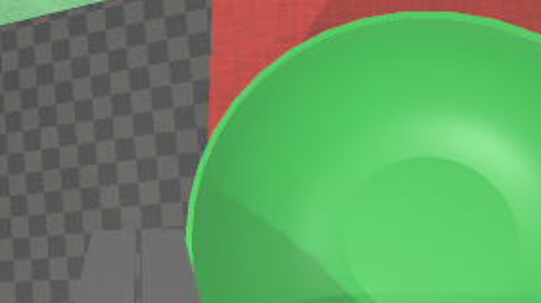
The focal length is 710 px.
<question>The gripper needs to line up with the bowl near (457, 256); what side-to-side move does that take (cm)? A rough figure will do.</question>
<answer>right 15 cm</answer>
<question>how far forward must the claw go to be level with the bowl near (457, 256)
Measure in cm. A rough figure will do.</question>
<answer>about 15 cm</answer>
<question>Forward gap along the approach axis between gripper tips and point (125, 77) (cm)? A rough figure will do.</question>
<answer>about 27 cm</answer>
